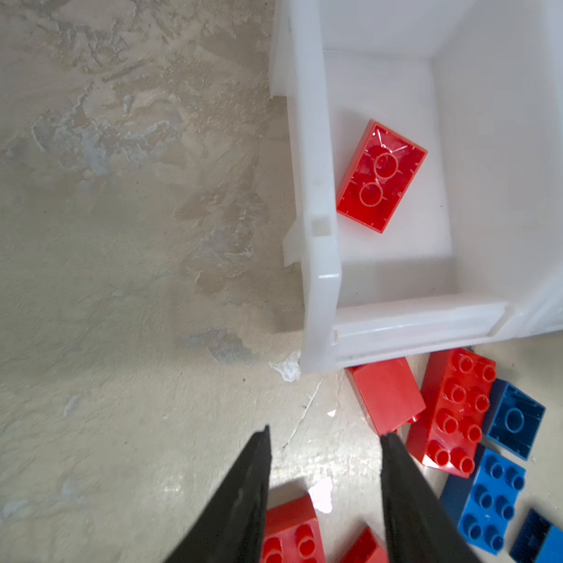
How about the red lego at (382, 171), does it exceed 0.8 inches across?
yes

